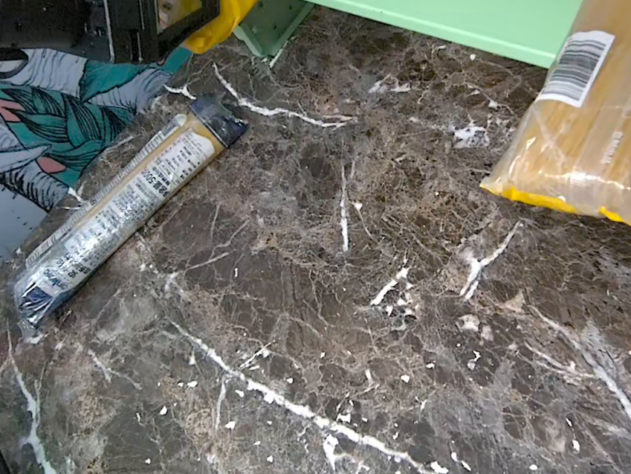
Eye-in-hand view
Query: Which one is farther, camera-wise: the spot at pixel column 259, row 21 or the spot at pixel column 552, row 420?
Result: spot at pixel column 259, row 21
Query: Could you tell me how far apart the spot at pixel column 549, row 410 and the spot at pixel column 174, row 347 really are (millimeters)? Number only.
Result: 317
Query: Now determine: the spot at pixel column 210, row 156 or the spot at pixel column 38, row 172, which is farther from the camera?
Result: spot at pixel column 38, row 172
Query: Could you estimate how far the spot at pixel column 549, row 410 is from the camera (millimeters)? Number only.
Result: 301
